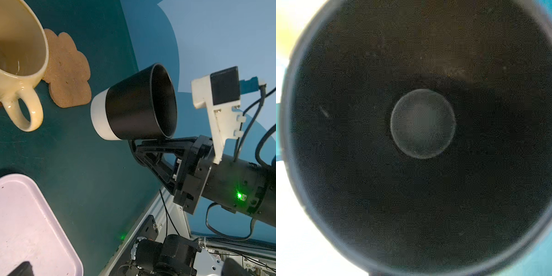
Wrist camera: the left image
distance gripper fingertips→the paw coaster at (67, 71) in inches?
approx. 13.0 inches
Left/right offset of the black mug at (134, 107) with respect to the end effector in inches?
right: 0.4 inches
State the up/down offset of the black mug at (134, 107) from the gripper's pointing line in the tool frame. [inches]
up: 1.5 inches
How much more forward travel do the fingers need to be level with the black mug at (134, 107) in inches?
approx. 6.8 inches
